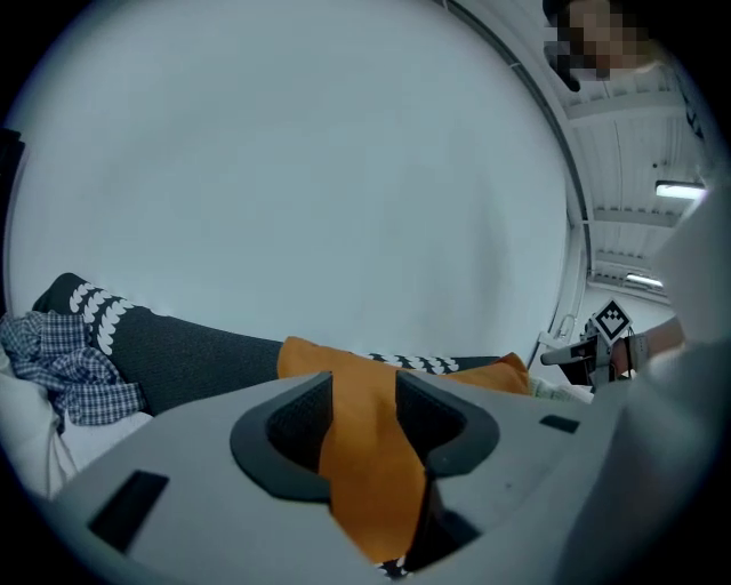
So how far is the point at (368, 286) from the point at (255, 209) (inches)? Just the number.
10
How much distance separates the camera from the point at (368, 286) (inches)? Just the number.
13
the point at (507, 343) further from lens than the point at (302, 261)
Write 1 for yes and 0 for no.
1
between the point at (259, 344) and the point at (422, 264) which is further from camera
point at (422, 264)
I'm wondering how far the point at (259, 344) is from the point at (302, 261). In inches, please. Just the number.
6
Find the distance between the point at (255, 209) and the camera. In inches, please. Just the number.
10
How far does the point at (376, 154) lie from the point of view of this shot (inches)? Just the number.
12
